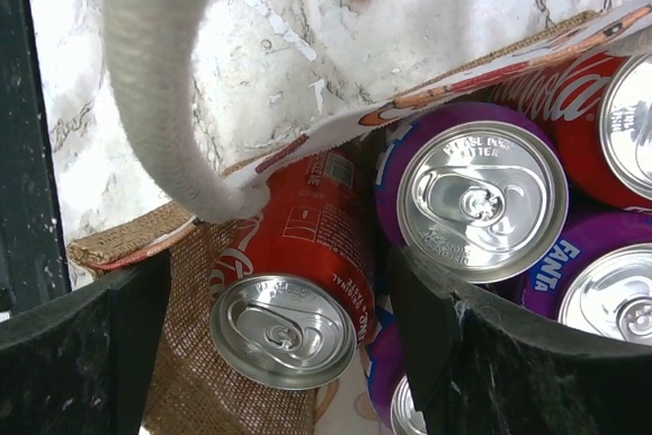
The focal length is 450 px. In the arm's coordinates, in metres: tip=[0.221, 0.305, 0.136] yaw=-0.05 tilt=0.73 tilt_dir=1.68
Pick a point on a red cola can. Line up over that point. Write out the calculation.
Red cola can: pixel (291, 284)
Spot straight below the gripper: (279, 253)
Offset right in the picture ≈ 0.005 m
Offset up in the picture ≈ -0.007 m
Picture right, in the arm's axes = (cos(yaw), sin(yaw)) = (cos(-0.05), sin(-0.05)) = (0.999, -0.050)
Picture up, in the arm's axes = (-sin(yaw), cos(yaw)) = (0.050, 0.999)
Move = offset right × picture right + offset up × picture up = 0.005 × (0.999, -0.050) + (-0.007) × (0.050, 0.999) = (0.005, -0.007) m
Target = tip + move = (0.221, 0.305) + (0.005, -0.007) = (0.226, 0.298) m
Distance to move = √(0.005² + (-0.007)²) = 0.009 m
Already lined up (within 0.02 m)? 0.009 < 0.02, so yes
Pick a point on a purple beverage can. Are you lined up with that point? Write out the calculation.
Purple beverage can: pixel (471, 194)
Spot straight below the gripper: (279, 253)
Offset right in the picture ≈ 0.062 m
Offset up in the picture ≈ 0.020 m
Picture right, in the arm's axes = (cos(yaw), sin(yaw)) = (cos(-0.05), sin(-0.05)) = (0.999, -0.050)
Picture up, in the arm's axes = (-sin(yaw), cos(yaw)) = (0.050, 0.999)
Move = offset right × picture right + offset up × picture up = 0.062 × (0.999, -0.050) + 0.020 × (0.050, 0.999) = (0.063, 0.017) m
Target = tip + move = (0.221, 0.305) + (0.063, 0.017) = (0.284, 0.322) m
Distance to move = √(0.063² + 0.017²) = 0.065 m
Lined up (within 0.02 m)? 0.065 ≥ 0.02, so no
